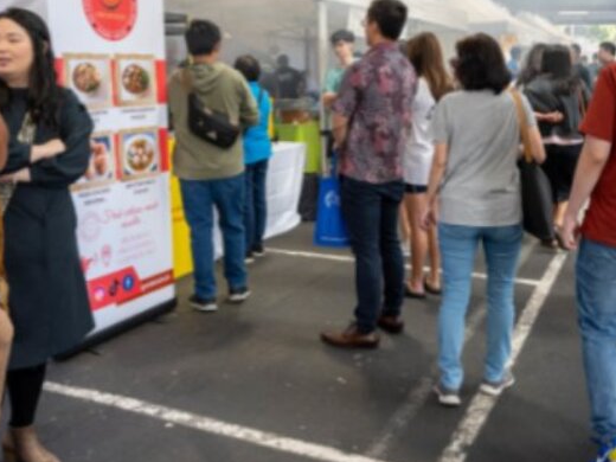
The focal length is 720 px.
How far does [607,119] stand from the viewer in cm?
213

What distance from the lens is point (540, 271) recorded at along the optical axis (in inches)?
188

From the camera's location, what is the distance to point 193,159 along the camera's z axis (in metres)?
3.84

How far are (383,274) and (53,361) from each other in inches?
64.6

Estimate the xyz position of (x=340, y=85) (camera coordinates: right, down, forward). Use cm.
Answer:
(15, -67, 330)

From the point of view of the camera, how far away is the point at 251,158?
4813 mm

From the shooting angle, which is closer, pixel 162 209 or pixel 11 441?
pixel 11 441

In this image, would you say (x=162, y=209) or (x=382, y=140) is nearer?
(x=382, y=140)

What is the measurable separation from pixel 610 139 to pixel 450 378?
1.17m

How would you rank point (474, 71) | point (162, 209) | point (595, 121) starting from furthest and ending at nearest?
point (162, 209)
point (474, 71)
point (595, 121)

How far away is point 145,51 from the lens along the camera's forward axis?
11.7 feet

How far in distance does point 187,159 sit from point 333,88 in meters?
1.95

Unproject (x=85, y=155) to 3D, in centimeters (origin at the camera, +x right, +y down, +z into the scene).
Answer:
(-74, -25, 239)

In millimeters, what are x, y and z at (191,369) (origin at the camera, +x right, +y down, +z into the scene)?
(-520, 613, 3233)

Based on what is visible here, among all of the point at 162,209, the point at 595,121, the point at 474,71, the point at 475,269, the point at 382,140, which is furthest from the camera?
the point at 475,269

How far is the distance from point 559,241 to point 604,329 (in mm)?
335

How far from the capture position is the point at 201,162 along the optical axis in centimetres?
382

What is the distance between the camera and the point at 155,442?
2.60m

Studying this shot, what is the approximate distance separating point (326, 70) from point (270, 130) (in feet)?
3.70

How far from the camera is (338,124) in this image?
3.27m

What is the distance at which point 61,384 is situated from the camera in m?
3.08

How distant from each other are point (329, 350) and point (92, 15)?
1.90m
